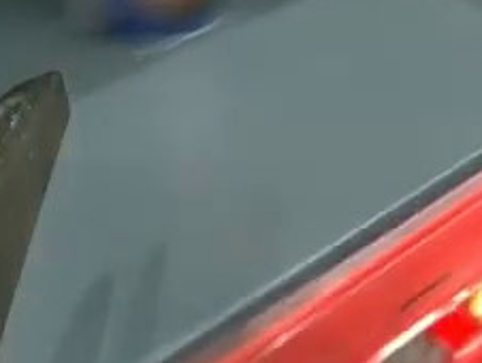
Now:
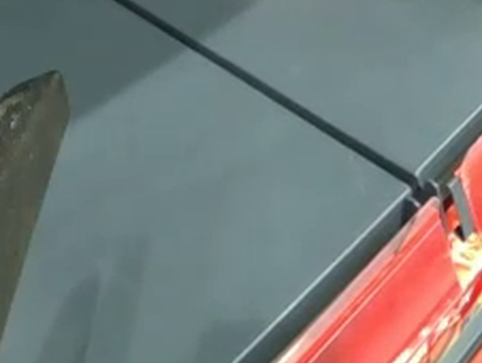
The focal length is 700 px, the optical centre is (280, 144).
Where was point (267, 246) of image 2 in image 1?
[474, 102]
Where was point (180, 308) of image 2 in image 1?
[402, 134]
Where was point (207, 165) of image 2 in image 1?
[423, 39]
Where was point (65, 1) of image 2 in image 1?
out of view
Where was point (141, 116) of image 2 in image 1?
out of view
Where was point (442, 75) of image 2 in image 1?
out of view
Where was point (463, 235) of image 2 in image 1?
out of view
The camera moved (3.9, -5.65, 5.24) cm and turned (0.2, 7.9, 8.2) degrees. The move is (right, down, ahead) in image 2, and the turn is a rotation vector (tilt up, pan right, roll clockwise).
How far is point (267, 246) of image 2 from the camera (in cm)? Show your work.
Match in image 1: (474, 102)
Lens distortion: small
Corrected for the turn = (474, 102) rotated by (-0.2, -7.9, -8.2) degrees = (366, 86)
Parallax in y = 86 − 246 = -160 px
Pixels from centre = 86 − 144 = -58 px
Depth = (focal length × move down − pixels from centre × move ahead) / parallax = (700 × (-5.65) − (-58) × 5.24) / (-160) = (-3955 − (-303.92)) / (-160) = -3651.08 / (-160) = 22.8 cm
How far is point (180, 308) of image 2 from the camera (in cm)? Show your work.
Match in image 1: (402, 134)
Lens distortion: small
Corrected for the turn = (402, 134) rotated by (-0.2, -7.9, -8.2) degrees = (302, 126)
Parallax in y = 126 − 308 = -182 px
Pixels from centre = 126 − 144 = -18 px
Depth = (focal length × move down − pixels from centre × move ahead) / parallax = (700 × (-5.65) − (-18) × 5.24) / (-182) = (-3955 − (-94.32)) / (-182) = -3860.68 / (-182) = 21.2 cm
